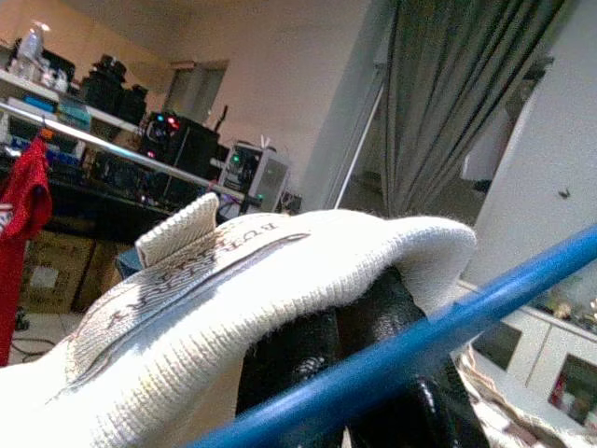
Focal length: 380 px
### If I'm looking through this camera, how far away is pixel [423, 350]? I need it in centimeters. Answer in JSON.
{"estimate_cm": 6.2}

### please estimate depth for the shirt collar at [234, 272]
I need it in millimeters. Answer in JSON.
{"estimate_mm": 72}

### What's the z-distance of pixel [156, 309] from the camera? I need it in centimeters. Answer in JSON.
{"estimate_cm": 7.2}

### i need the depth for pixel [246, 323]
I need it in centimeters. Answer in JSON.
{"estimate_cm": 6.0}

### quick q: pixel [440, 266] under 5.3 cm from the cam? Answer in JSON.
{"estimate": false}

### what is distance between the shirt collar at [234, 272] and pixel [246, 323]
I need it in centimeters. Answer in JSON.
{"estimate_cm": 1.4}

